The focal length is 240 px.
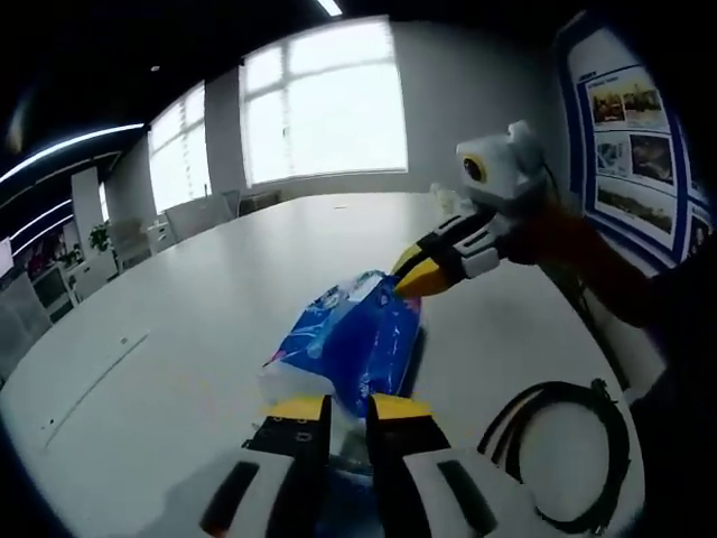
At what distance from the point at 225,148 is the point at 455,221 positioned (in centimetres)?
295.7

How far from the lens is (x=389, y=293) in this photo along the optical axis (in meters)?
0.21

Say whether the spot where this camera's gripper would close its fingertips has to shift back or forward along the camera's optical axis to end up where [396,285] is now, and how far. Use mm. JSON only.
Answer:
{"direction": "forward", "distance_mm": 95}

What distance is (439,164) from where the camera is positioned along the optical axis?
68.54 inches

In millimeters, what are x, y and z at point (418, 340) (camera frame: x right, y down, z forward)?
(60, 53, 220)

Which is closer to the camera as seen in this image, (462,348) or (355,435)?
(355,435)

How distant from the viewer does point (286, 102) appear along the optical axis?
1826mm

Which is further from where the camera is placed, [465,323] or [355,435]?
[465,323]

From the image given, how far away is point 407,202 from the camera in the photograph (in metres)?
1.03

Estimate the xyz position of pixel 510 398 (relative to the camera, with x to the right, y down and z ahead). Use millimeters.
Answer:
(120, 88, 141)

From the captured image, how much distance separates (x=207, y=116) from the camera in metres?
1.99

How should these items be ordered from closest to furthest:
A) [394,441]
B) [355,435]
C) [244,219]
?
[394,441]
[355,435]
[244,219]

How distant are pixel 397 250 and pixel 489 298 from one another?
216 mm

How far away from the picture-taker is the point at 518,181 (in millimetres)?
138

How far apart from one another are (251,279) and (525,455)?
0.42 metres

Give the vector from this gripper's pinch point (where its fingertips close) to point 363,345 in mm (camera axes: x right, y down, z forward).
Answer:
(8, -7, 43)

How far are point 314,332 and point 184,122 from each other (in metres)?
3.87

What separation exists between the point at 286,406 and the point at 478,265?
0.18 metres

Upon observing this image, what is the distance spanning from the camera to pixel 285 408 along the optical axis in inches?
3.52

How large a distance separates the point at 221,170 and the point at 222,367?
2.98m

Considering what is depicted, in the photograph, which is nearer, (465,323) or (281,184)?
(465,323)

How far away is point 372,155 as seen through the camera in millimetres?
1921

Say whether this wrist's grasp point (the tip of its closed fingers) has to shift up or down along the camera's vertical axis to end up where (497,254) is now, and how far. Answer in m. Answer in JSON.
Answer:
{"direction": "up", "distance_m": 0.076}

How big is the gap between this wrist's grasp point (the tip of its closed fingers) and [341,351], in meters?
0.03

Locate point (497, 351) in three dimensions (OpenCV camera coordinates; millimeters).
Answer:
(134, 63, 189)

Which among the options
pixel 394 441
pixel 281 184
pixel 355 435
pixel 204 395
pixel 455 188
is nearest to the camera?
pixel 394 441

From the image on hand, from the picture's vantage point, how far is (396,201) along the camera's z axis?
106.0cm
